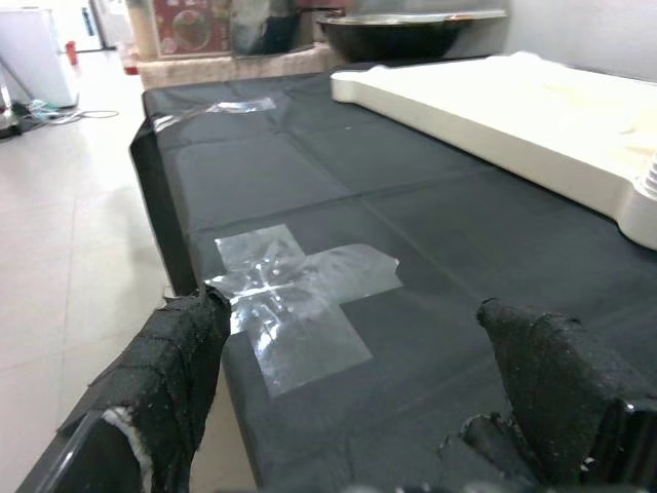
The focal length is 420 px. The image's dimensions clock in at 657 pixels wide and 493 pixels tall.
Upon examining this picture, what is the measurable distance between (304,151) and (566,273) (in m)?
0.30

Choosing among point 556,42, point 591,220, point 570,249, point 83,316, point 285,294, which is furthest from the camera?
point 83,316

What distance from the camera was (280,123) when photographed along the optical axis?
56.1 cm

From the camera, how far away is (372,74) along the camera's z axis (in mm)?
651

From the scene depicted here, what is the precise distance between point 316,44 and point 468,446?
4.086 feet

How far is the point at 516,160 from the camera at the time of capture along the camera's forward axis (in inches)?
16.25

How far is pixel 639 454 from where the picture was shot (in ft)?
0.20

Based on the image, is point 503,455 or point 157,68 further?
point 157,68

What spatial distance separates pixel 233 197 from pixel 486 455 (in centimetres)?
33.4

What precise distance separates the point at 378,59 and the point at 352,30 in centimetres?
8.2

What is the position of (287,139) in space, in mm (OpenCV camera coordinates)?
(-55, -132, 510)

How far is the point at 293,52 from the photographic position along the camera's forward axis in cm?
114.1

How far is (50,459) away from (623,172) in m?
0.40

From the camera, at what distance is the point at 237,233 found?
0.33 m

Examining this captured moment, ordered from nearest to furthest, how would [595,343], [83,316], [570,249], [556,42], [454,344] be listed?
[595,343]
[454,344]
[570,249]
[556,42]
[83,316]

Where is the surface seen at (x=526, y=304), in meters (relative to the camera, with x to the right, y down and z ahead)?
(0.115, 0.034, 0.251)

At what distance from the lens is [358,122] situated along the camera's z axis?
56.9 cm

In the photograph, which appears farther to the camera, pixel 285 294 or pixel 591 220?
pixel 591 220

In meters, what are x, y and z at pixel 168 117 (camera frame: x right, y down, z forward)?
(-0.233, -0.184, 0.592)

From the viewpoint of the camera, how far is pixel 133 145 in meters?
0.78

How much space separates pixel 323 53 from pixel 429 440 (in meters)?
1.11

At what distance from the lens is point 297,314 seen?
0.816 ft

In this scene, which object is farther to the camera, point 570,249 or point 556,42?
point 556,42
